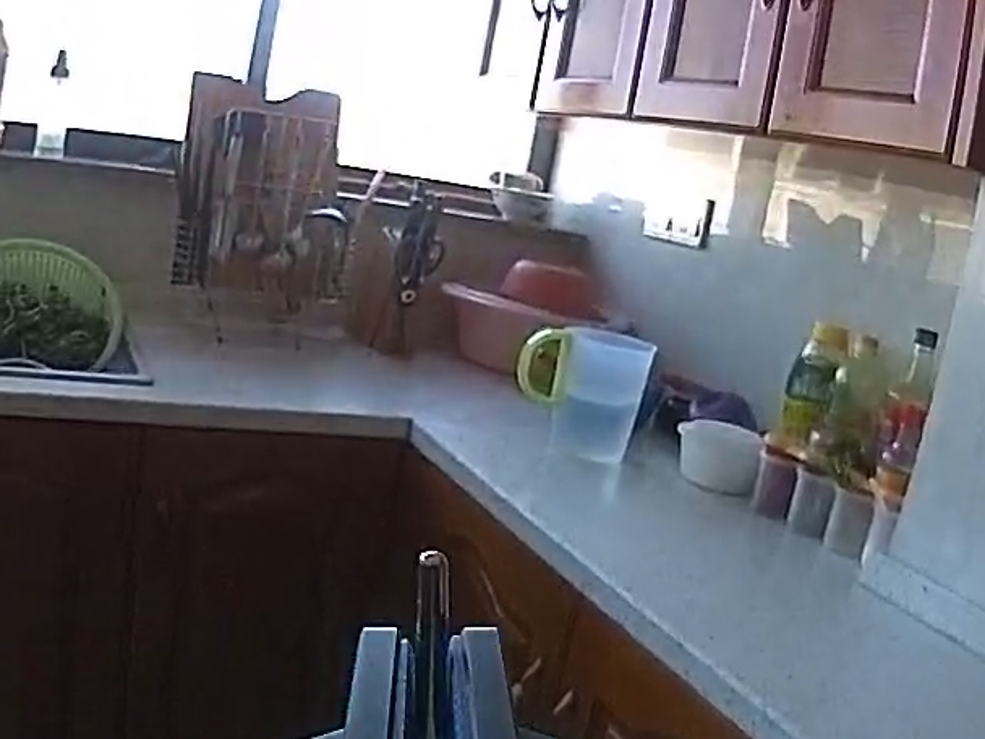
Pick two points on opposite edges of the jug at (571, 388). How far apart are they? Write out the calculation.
Actual span ≈ 17.7 cm
Edge pixels: (516, 373), (638, 406)
Apparent span = √((638 − 516)² + (406 − 373)²) = 126 px
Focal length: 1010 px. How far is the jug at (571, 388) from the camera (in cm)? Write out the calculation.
Distance = focal length × actual span / apparent span = 1010 × 17.7 / 126 = 141.9 cm
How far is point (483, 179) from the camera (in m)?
2.148
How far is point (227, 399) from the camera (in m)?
1.307
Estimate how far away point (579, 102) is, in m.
1.606
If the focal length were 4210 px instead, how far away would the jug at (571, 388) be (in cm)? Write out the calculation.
Distance = focal length × actual span / apparent span = 4210 × 17.7 / 126 = 591.4 cm
